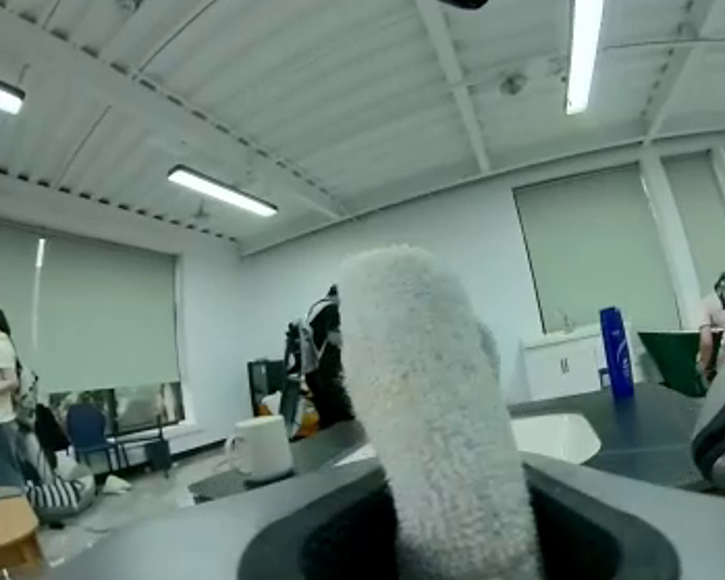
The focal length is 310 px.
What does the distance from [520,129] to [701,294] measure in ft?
10.757

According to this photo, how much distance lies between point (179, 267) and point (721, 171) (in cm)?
807.0

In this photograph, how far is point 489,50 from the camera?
2232mm

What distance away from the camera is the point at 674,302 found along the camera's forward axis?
269.2 centimetres

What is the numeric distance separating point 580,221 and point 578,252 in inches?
16.73

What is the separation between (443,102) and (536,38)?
1129 mm

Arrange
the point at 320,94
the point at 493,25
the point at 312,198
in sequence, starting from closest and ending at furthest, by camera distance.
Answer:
1. the point at 493,25
2. the point at 320,94
3. the point at 312,198

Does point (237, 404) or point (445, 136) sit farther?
point (237, 404)

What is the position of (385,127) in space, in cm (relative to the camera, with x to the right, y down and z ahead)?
(18.4, -180.4, 331.3)

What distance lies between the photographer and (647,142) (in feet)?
9.274

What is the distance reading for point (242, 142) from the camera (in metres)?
3.217

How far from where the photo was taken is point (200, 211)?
4480mm

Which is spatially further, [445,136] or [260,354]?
[260,354]

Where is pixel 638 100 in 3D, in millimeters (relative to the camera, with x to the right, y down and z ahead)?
(3140, -2430, 2484)

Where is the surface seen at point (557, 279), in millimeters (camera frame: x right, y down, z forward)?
(2423, -153, 3397)

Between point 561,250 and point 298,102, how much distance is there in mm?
3425

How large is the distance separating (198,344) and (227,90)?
3.636 metres

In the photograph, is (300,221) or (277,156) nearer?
(277,156)

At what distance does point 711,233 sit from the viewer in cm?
244.8

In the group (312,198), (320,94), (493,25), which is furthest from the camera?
(312,198)

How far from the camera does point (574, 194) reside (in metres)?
3.350

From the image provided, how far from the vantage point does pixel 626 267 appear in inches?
118.68

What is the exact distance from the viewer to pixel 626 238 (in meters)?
3.027
